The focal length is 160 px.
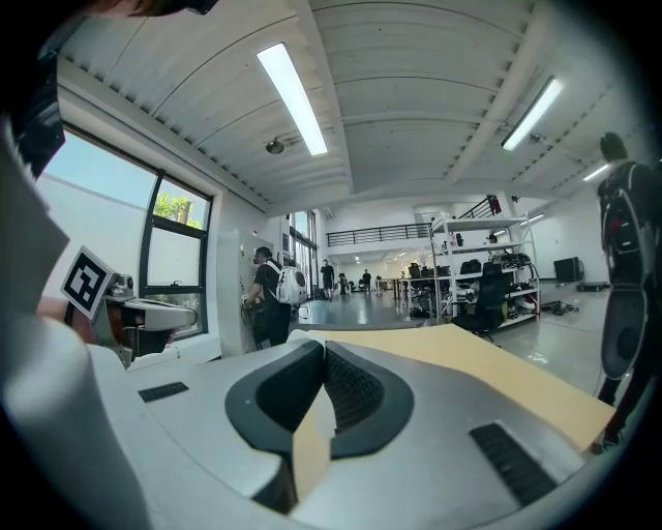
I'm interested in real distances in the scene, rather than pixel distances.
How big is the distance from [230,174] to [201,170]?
0.491 meters

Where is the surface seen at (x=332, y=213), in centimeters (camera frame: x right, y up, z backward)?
(11.9, 173.2, -524.7)

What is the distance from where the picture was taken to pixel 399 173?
2305 millimetres

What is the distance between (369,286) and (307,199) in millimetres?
3490

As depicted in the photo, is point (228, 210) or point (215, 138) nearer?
point (215, 138)

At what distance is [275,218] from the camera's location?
3.485 metres

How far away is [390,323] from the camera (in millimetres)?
2420

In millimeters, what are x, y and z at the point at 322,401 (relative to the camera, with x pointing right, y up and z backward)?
(-20, -409, -380)

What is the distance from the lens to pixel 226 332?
1.776 metres

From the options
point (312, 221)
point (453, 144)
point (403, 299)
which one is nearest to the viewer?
point (453, 144)

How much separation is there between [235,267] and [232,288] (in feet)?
0.880

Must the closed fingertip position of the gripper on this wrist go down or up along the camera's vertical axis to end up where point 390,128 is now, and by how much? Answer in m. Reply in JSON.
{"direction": "up", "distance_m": 1.662}

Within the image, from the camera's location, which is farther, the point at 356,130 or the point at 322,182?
the point at 322,182

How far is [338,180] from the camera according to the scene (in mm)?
2526

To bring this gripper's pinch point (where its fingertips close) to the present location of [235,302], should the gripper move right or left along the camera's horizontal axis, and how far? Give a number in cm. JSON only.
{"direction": "left", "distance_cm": 117.4}

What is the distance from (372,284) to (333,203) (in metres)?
3.330

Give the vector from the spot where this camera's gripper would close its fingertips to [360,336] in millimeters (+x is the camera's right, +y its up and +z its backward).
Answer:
(196, -385, -777)

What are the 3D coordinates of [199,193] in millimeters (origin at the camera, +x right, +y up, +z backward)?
(-1983, 1085, -1866)

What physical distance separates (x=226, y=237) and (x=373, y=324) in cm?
262.6

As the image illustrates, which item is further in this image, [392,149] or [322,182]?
[322,182]

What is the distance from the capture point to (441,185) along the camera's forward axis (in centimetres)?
234.3

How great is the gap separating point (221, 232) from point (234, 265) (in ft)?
2.126

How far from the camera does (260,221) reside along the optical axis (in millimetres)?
2947

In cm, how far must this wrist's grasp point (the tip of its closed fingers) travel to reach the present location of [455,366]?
64.8

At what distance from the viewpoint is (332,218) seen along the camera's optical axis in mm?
5222

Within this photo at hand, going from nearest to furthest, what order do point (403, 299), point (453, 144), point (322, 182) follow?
point (453, 144) → point (322, 182) → point (403, 299)

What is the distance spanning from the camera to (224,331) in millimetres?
1781
